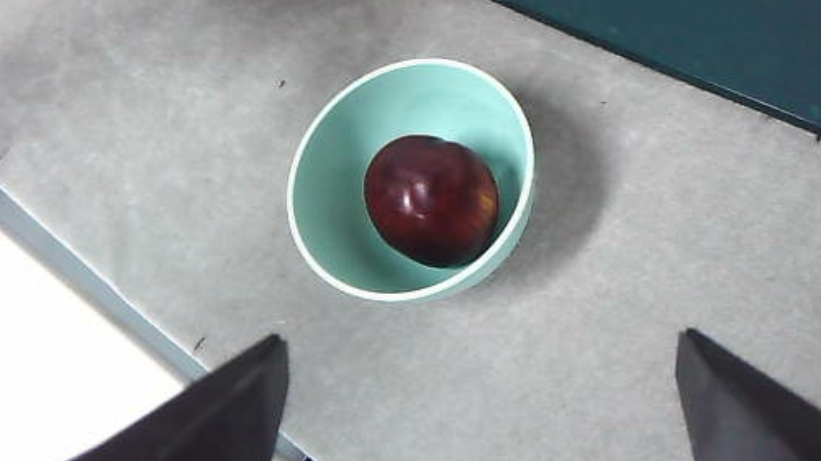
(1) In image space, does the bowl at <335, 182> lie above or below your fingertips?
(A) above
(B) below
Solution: A
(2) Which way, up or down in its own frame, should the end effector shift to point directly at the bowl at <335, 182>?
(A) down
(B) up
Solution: A
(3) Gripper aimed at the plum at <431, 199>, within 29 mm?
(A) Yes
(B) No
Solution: B
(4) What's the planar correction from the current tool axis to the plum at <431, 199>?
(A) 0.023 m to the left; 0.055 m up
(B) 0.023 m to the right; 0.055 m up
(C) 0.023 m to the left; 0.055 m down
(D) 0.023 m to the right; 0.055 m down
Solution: C
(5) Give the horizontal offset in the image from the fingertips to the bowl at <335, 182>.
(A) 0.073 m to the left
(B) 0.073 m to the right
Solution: A
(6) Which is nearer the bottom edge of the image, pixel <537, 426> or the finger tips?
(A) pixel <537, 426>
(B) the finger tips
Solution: A
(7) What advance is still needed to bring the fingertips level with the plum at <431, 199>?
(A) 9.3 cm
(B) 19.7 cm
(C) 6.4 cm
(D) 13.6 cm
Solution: B
